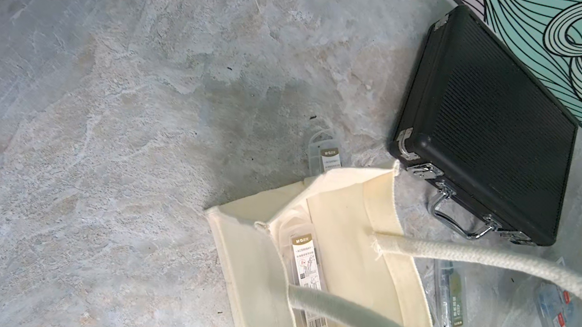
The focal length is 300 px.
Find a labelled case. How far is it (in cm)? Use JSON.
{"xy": [483, 135], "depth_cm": 41.7}
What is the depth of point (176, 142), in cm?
31.9
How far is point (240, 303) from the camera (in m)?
0.321
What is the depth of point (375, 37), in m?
0.429
